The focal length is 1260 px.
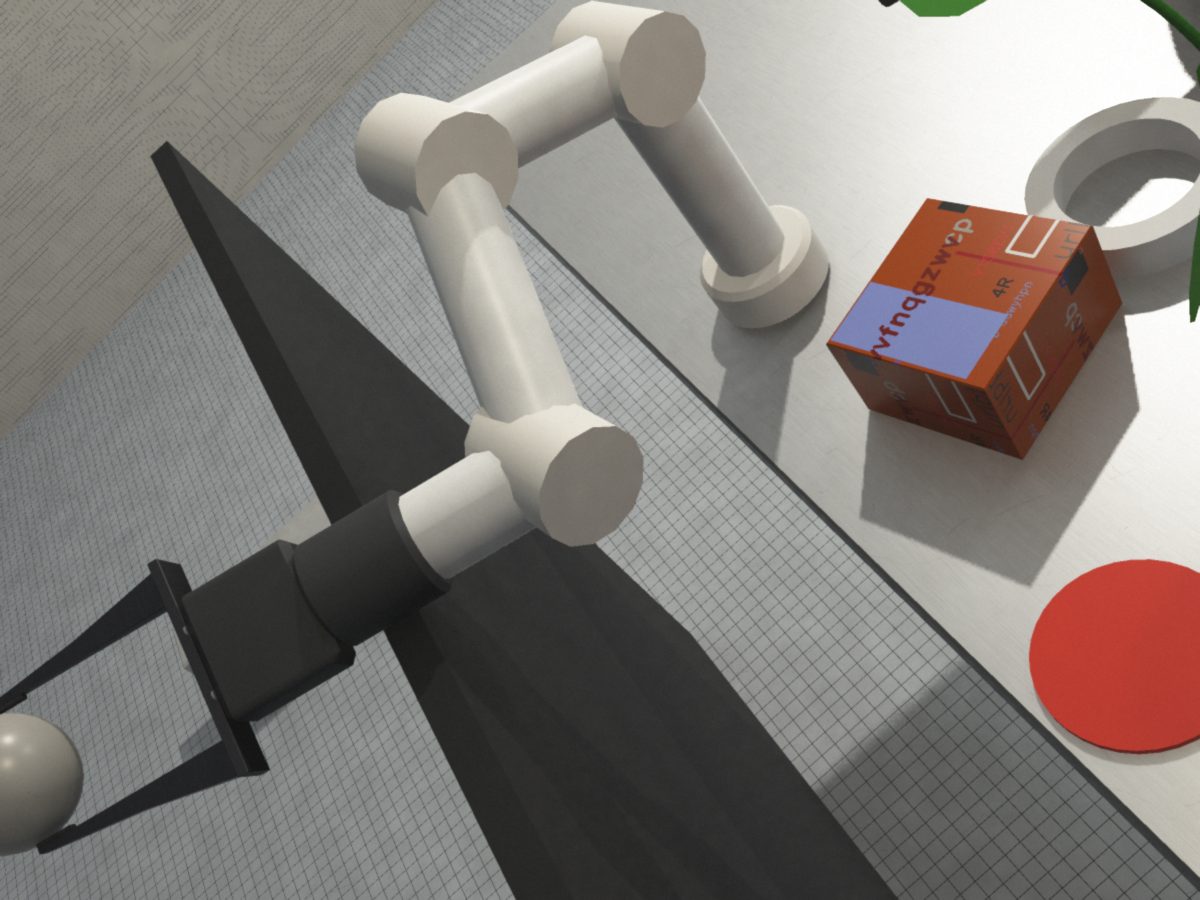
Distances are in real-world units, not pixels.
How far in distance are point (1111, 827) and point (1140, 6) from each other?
0.89 meters

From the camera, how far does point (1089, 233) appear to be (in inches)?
24.12

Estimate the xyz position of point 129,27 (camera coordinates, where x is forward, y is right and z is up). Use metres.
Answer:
(2.965, -1.111, 0.998)

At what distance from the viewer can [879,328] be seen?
2.127 feet

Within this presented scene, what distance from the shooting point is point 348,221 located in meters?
2.92

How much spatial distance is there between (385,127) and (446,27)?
277.1 centimetres

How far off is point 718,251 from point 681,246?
12.0 cm

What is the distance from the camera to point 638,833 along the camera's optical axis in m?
0.62

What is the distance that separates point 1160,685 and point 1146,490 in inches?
3.96

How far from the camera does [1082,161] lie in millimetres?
707

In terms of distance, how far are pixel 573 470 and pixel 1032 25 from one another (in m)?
0.48

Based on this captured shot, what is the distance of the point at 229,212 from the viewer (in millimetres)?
1076

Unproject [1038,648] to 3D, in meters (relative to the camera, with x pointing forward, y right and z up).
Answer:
(0.572, 0.200, -0.090)

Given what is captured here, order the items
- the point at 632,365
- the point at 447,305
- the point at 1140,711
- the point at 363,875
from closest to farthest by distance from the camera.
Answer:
the point at 1140,711 < the point at 447,305 < the point at 363,875 < the point at 632,365

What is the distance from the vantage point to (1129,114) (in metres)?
0.69

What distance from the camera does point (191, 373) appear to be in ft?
9.56

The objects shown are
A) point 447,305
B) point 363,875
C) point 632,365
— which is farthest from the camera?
point 632,365

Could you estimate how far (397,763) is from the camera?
1.90 metres

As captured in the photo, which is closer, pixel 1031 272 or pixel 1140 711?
pixel 1140 711

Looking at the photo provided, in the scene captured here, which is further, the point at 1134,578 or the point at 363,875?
the point at 363,875

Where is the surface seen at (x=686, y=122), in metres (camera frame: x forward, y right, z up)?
(0.685, 0.047, 0.179)

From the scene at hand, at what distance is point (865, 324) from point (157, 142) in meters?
2.84
